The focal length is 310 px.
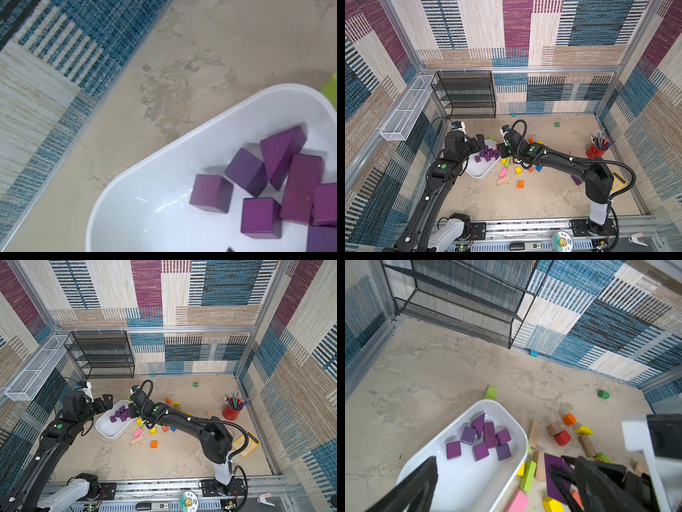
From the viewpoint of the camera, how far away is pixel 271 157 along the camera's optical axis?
0.898ft

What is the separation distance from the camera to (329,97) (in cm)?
27.9

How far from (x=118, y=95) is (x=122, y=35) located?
0.458 ft

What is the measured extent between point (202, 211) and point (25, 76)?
0.329 metres

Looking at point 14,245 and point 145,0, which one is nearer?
point 14,245

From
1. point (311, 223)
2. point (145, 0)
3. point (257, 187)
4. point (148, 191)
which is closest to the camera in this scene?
point (311, 223)

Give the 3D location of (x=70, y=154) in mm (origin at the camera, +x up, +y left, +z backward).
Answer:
(-40, 126, -493)

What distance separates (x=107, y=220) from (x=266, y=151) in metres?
0.165

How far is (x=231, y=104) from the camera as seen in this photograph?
0.369 metres

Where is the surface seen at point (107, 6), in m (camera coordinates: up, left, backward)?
(0.174, 0.084, -0.561)

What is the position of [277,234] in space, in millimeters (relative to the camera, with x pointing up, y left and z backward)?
(-91, -95, -257)

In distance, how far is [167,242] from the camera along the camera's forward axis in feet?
1.099

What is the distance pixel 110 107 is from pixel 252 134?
250mm

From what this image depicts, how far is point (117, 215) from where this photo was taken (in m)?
0.334

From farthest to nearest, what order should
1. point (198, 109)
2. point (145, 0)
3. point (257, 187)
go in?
point (145, 0) → point (198, 109) → point (257, 187)

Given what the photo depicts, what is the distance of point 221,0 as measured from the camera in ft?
1.511

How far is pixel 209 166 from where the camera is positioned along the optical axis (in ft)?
1.079

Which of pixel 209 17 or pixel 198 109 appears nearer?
pixel 198 109

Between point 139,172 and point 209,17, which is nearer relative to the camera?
point 139,172

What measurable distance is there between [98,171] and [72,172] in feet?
0.155

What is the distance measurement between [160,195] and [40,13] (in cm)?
30.5

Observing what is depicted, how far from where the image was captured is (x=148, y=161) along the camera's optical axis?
311 millimetres

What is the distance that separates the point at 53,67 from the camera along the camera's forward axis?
0.540 m
